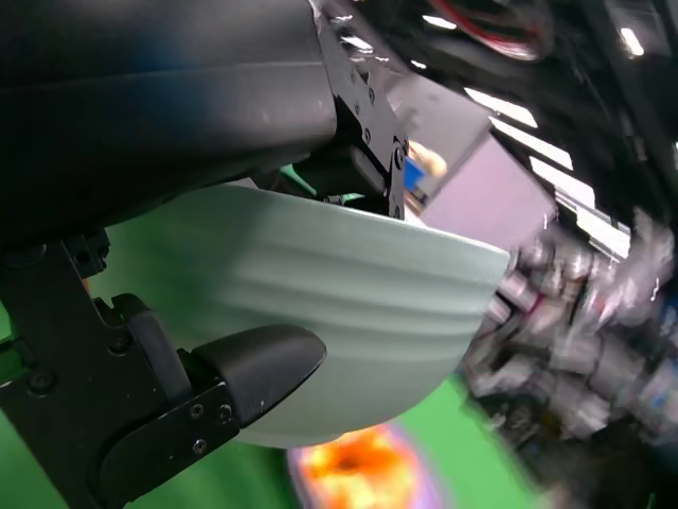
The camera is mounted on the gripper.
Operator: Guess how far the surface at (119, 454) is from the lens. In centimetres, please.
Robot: 6.7 centimetres or so.
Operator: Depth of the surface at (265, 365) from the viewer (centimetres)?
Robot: Roughly 8.8 centimetres from the viewpoint.
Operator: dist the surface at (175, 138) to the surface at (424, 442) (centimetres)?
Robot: Looks like 59.1 centimetres.
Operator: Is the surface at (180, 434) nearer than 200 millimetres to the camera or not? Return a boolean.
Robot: true
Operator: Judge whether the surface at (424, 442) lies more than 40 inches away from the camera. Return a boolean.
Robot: false
